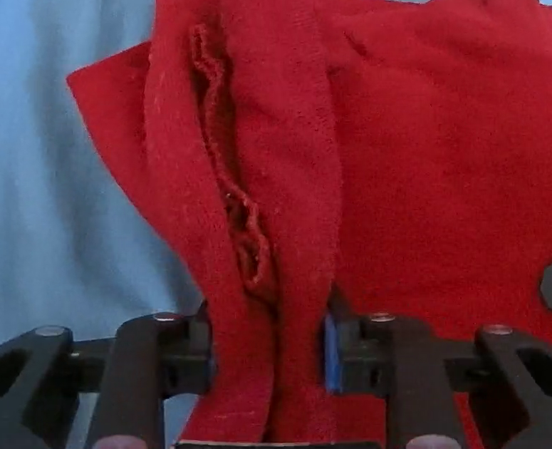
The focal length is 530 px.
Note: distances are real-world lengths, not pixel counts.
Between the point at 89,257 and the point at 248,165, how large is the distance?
0.232ft

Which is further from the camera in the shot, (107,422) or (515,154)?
(515,154)

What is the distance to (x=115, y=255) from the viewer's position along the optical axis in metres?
0.182

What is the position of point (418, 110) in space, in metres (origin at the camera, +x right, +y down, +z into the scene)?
(0.055, -0.044, 0.197)

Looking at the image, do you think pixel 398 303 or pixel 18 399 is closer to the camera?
pixel 18 399

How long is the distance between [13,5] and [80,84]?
71mm

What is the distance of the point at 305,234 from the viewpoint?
0.141 metres

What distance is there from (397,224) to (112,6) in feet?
0.519

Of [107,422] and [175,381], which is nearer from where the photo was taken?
[107,422]

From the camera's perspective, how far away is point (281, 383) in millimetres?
139

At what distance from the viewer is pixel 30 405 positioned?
71 millimetres

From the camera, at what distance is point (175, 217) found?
146 millimetres

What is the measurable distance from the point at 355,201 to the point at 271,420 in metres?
0.082

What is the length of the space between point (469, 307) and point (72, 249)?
14.1cm

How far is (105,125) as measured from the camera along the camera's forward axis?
172mm

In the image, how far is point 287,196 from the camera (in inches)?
5.72

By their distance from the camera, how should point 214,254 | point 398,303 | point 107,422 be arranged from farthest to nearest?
point 398,303 > point 214,254 > point 107,422

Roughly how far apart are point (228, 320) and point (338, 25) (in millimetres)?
134

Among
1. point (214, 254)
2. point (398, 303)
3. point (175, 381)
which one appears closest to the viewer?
point (175, 381)

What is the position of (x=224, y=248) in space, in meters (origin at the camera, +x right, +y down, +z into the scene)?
(-0.014, 0.006, 0.140)

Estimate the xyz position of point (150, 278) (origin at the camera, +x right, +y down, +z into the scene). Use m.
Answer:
(-0.044, 0.019, 0.183)

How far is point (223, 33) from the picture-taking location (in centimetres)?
16.8

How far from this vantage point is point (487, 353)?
0.090 metres
